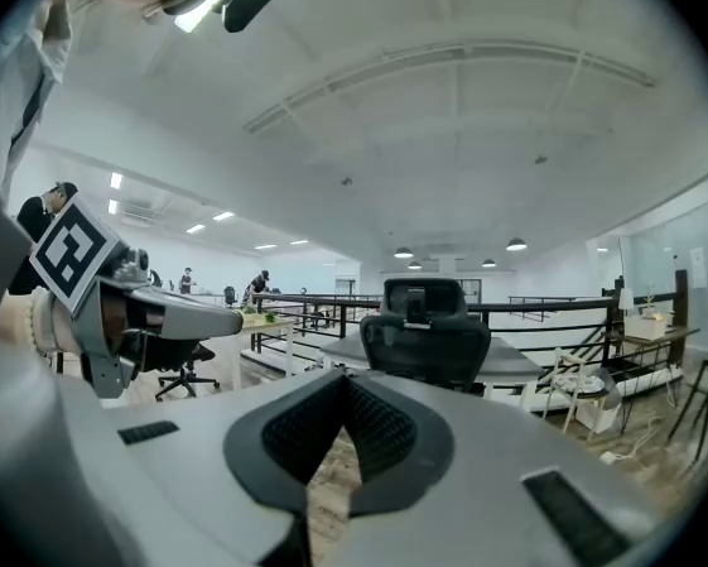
Question: The chair located at (427, 332) to the spot at pixel (437, 168), how far, in centimetres? Number only.
Answer: 361

Question: The spot at pixel (332, 169) to the spot at pixel (351, 154), how far, in centimetres? Number only.
Answer: 51

Question: The spot at pixel (226, 206) to the spot at pixel (452, 326), how far, in centimetres? Number only.
Answer: 294

Question: The spot at pixel (449, 168) to the spot at pixel (448, 145), how far, in centimetres? Number only.
Answer: 57

Question: The spot at pixel (448, 145) or the chair located at (427, 332), which one's closer?
Answer: chair located at (427, 332)

